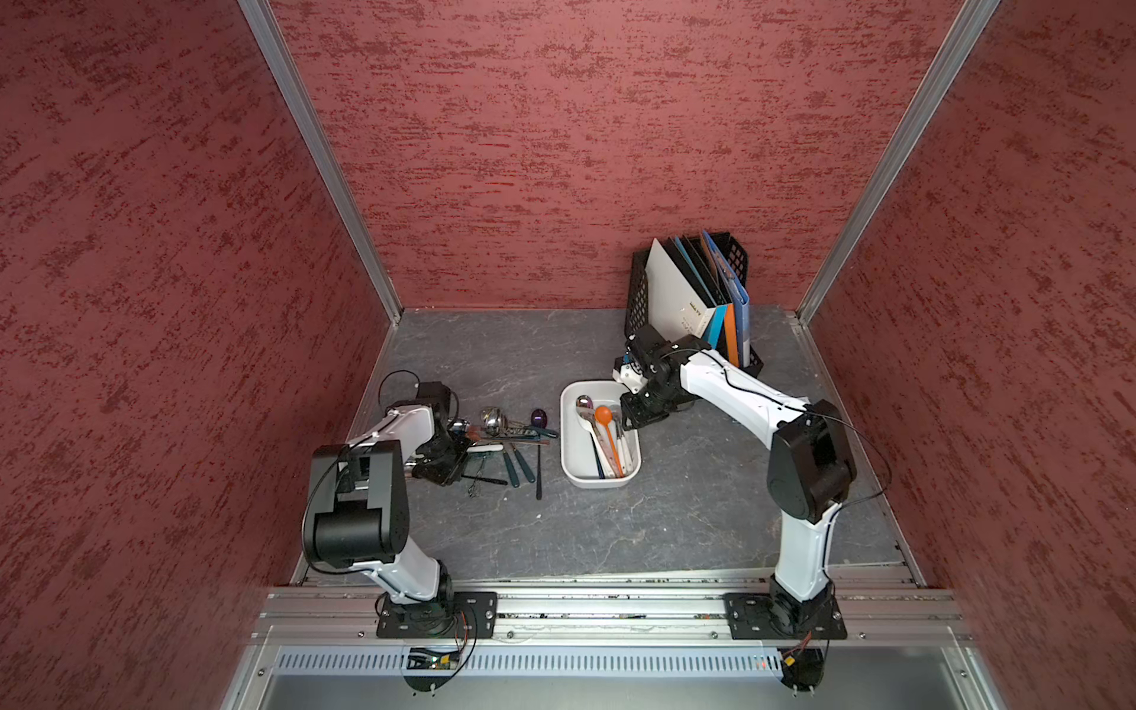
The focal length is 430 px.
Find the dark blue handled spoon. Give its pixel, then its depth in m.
(584, 403), 1.014 m
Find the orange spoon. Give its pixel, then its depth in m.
(603, 415), 0.995 m
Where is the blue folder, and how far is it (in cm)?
(742, 300), 84.5 cm
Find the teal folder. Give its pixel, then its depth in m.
(715, 313), 0.826 m
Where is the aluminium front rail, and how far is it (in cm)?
(892, 615), 77.3 cm
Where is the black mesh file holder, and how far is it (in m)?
(736, 248), 1.015 m
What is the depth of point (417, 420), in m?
0.639
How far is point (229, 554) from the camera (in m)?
0.684
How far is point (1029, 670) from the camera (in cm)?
64.5
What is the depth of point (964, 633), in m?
0.752
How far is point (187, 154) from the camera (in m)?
0.604
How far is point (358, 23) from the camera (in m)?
0.734
